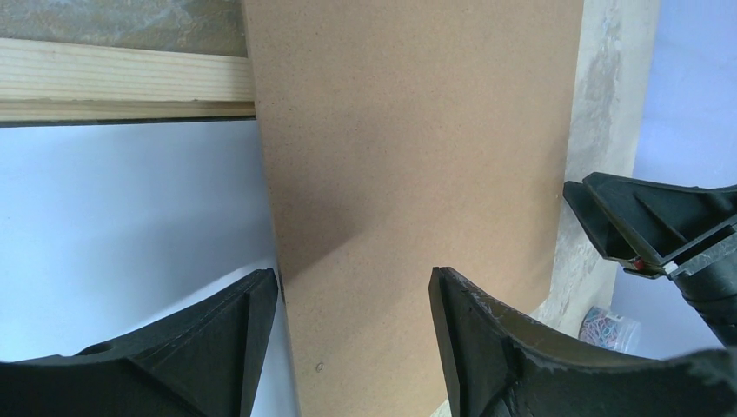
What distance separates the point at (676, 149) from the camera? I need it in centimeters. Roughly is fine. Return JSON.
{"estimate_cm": 49}

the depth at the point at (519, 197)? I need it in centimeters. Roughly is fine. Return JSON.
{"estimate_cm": 29}

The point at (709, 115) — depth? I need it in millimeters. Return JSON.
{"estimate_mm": 455}

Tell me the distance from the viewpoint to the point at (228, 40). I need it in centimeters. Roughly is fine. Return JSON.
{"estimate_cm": 14}

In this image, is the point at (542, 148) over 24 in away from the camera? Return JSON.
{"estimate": false}

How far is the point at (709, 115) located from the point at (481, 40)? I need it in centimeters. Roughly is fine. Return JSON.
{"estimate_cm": 42}

